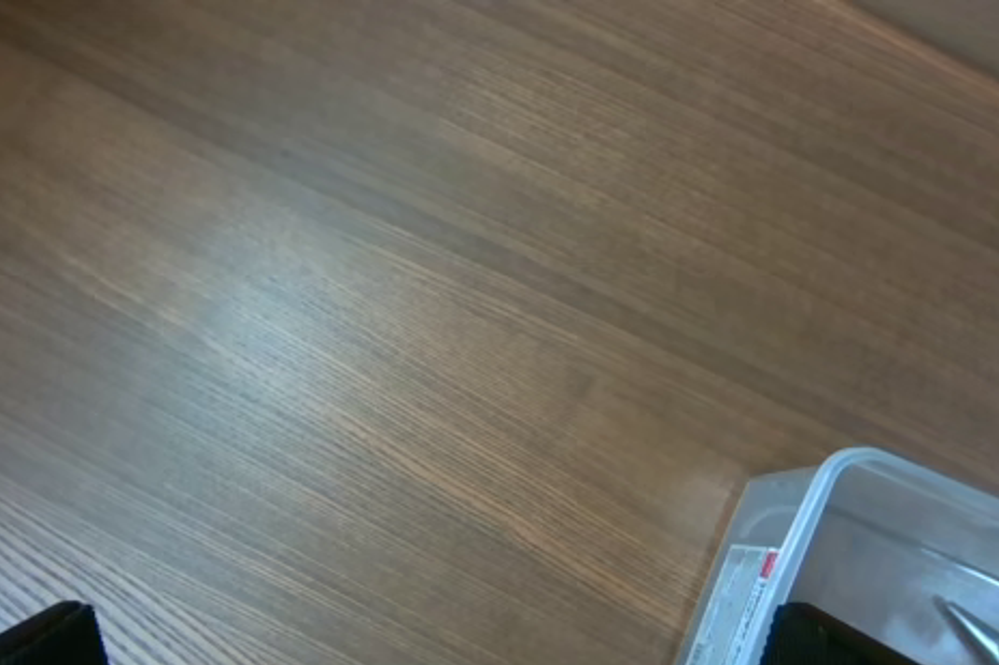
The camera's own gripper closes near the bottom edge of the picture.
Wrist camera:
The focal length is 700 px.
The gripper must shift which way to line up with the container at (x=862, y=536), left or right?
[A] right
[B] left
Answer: A
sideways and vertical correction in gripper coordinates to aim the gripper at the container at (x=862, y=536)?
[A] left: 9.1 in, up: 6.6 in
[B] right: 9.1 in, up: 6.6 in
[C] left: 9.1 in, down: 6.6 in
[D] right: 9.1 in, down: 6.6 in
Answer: D
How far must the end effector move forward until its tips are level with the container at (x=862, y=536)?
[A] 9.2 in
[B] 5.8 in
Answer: A
